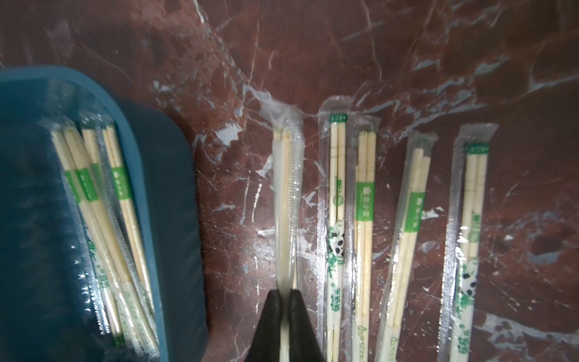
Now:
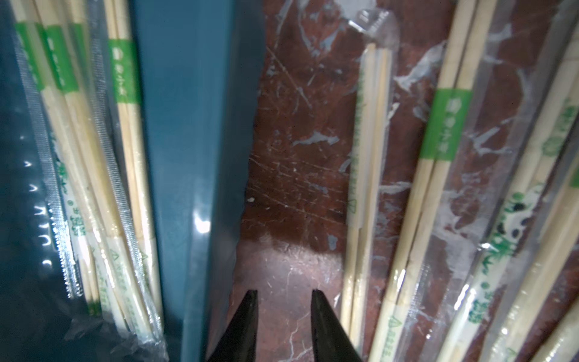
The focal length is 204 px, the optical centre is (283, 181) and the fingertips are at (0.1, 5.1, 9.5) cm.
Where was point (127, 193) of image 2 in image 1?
[131, 252]
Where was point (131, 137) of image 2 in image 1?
[129, 218]
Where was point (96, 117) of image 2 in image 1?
[108, 210]
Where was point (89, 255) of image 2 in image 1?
[112, 299]
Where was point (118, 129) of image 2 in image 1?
[121, 214]
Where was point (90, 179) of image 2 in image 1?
[109, 248]
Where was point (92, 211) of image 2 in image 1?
[111, 268]
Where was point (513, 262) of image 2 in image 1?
[345, 268]
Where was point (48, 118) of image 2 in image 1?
[82, 217]
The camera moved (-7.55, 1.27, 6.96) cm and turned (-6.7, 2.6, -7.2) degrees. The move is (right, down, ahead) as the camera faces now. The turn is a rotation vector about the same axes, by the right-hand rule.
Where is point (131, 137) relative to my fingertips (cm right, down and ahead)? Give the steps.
Match in image 1: (129, 218)
Lens distortion: small, but non-square pixels can throw off triangulation
Estimated depth ≈ 10.6 cm
Right of the camera = (x - centre x) * depth / focal length = (131 - 283) * 10.6 / 204 = -7.9 cm
Down from the camera = (y - centre y) * depth / focal length = (137 - 181) * 10.6 / 204 = -2.3 cm
Offset = (right, down, depth) - fingertips = (-7.9, -2.3, 10.6) - (0.1, 5.1, 9.5) = (-8.0, -7.4, 1.1) cm
If I closed now, would that point be between the fingertips? no
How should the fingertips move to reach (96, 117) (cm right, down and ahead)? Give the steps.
Match in image 1: (108, 210)
Lens distortion: small, but non-square pixels can throw off triangulation
Estimated depth ≈ 10.7 cm
Right of the camera ≈ -9.9 cm
Down from the camera ≈ -3.2 cm
Offset = (right, down, depth) - fingertips = (-9.9, -3.2, 10.7) - (0.1, 5.1, 9.5) = (-10.0, -8.3, 1.2) cm
If I closed now, would that point be between the fingertips? no
